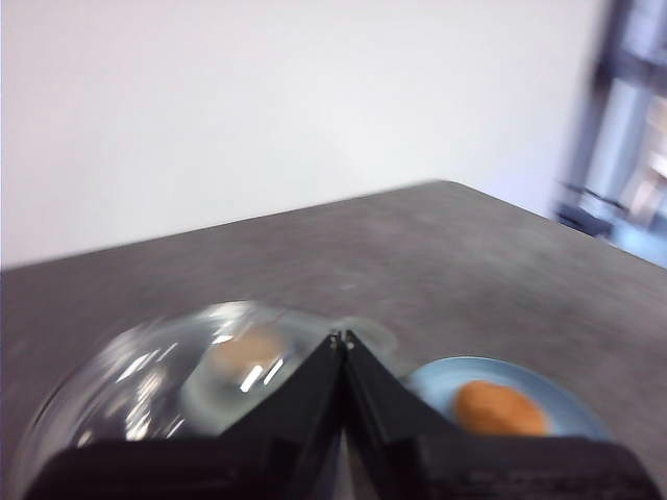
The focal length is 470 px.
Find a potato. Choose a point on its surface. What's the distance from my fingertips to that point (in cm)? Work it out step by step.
Where the fingertips would meet: at (341, 346), depth ≈ 13.3 cm
Potato: at (499, 407), depth ≈ 44.1 cm
Forward = object depth − fingertip depth = 44.1 − 13.3 = 30.8 cm
Right of the fingertips ≈ 14.7 cm
Down from the fingertips ≈ 11.9 cm
Straight-line distance = √(forward² + right² + down²) = √(30.8² + 14.7² + 11.9²) = 36.1 cm
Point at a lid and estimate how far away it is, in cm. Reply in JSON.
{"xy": [136, 375], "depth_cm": 34.1}
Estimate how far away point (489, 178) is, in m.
1.30
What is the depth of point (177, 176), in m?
0.78
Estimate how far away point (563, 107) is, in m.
1.35
